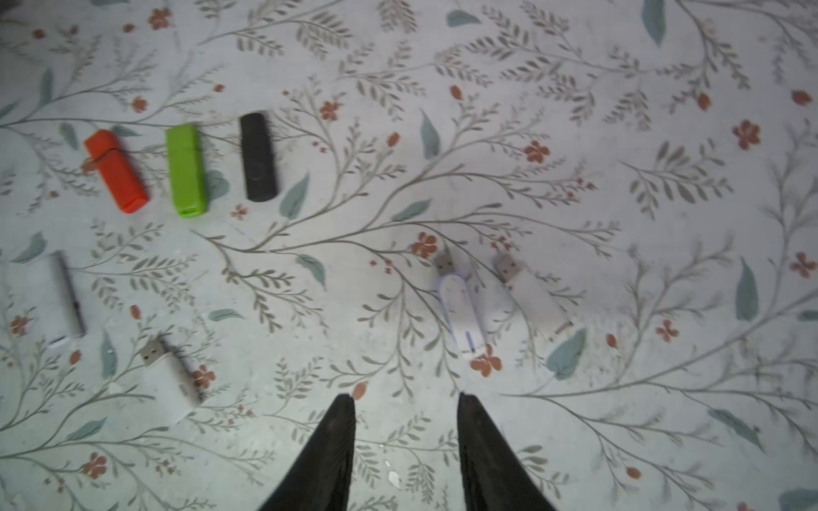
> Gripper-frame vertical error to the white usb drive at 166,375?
Shift 2.3 in down.
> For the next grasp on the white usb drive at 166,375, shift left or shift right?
For the white usb drive at 166,375, it's left.
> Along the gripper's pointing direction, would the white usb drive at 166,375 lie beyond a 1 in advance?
yes
